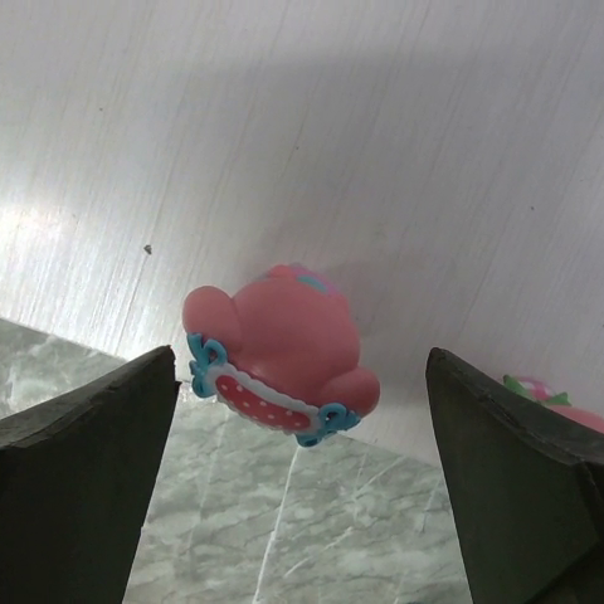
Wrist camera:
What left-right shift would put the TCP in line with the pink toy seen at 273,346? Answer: left 0.005 m
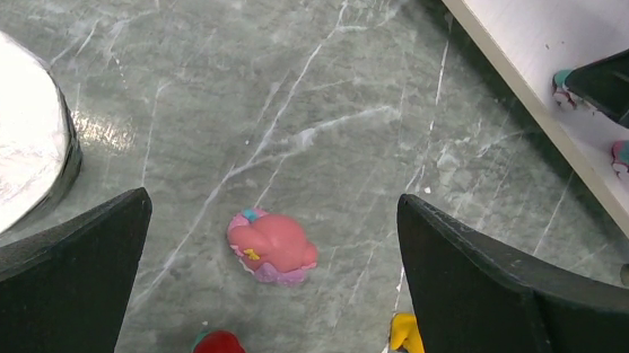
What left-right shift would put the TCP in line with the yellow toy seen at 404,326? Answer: right 0.096 m
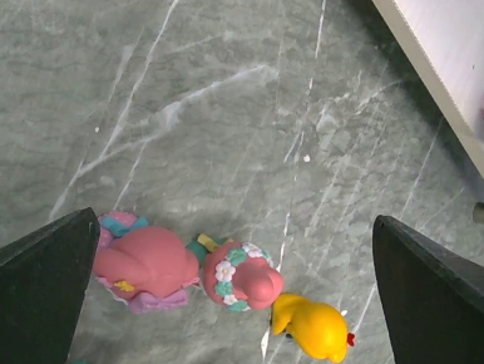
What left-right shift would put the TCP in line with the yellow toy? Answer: right 0.050 m
